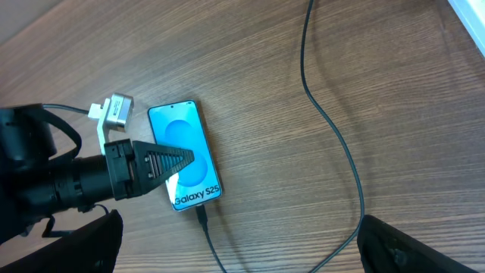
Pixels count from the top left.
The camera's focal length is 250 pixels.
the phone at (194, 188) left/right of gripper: Left.
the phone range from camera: 33.7 centimetres.
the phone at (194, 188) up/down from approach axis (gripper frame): Down 13.4 centimetres.
